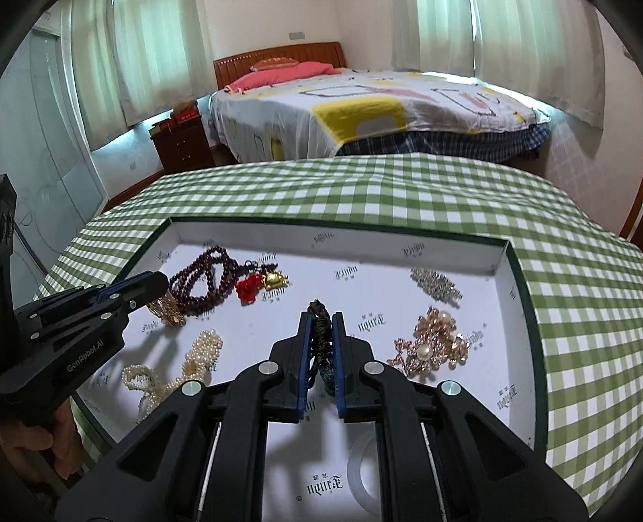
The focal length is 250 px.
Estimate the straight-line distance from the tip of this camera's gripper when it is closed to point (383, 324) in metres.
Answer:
0.051

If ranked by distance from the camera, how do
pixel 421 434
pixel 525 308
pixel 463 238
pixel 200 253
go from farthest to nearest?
1. pixel 200 253
2. pixel 463 238
3. pixel 525 308
4. pixel 421 434

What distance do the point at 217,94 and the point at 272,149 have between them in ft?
5.496

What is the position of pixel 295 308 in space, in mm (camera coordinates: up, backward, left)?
(-36, -178, 19)

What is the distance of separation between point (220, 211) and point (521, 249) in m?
0.352

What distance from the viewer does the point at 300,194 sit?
29.0 cm

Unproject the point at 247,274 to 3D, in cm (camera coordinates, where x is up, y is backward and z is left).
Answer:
(-1.3, -20.4, 6.3)

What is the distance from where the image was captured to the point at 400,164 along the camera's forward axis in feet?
1.186

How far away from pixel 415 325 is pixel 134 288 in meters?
0.191

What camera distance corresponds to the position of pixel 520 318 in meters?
0.120

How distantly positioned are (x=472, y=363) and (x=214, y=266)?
228 millimetres

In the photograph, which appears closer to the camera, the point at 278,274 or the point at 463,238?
the point at 463,238

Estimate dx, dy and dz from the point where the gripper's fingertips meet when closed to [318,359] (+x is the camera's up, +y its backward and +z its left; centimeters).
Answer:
(-1.1, 1.8, 0.3)

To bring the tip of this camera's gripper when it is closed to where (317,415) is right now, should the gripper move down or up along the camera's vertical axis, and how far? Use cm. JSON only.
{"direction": "down", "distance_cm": 5.3}

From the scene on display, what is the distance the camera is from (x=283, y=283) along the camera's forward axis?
0.638 feet

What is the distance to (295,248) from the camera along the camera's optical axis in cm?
21.4

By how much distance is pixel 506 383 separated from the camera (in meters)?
0.110

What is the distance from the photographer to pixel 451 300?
16.3cm

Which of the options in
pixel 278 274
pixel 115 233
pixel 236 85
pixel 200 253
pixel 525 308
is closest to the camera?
pixel 525 308

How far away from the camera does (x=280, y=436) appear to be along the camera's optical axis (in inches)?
4.47

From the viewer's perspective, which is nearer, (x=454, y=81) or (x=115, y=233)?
(x=115, y=233)

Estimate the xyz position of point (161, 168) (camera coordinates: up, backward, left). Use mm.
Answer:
(893, -1961, 1587)

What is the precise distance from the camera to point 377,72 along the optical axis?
1.491 metres

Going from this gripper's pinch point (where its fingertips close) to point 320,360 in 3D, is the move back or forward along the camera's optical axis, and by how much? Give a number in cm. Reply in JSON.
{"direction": "back", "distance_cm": 1.8}

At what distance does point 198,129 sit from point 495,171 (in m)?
2.077

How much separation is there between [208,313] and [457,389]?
0.180 metres

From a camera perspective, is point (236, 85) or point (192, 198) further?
point (236, 85)
